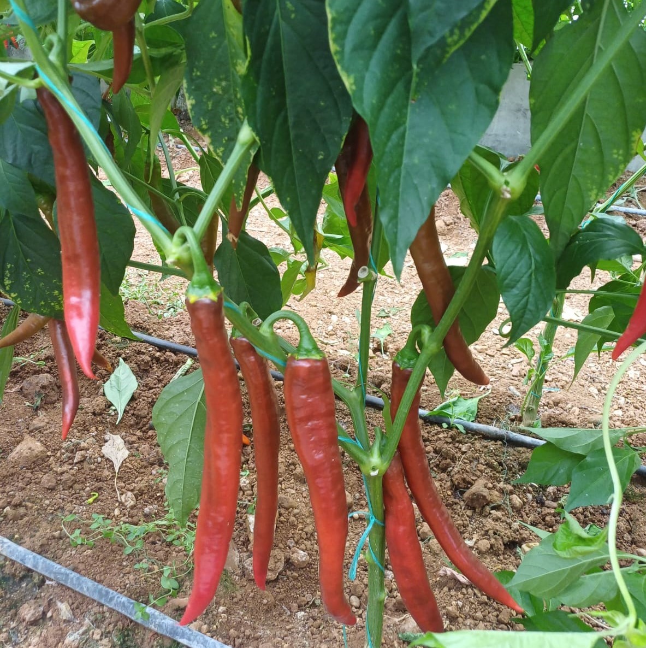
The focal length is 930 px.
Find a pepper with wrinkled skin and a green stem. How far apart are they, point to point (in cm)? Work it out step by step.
Pepper with wrinkled skin: pixel (75, 231), depth ≈ 37.1 cm
Green stem: pixel (541, 365), depth ≈ 71.4 cm
Offset across the image ≈ 27.6 cm
Depth offset = 71.4 - 37.1 = 34.3 cm
Distance = sqrt(offset across the image^2 + depth offset^2) = sqrt(27.6^2 + 34.3^2) = 44.0 cm
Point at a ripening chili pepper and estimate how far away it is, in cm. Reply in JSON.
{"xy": [213, 442], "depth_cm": 38.3}
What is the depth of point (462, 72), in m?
0.327
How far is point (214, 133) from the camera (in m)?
0.385
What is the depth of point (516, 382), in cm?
86.0
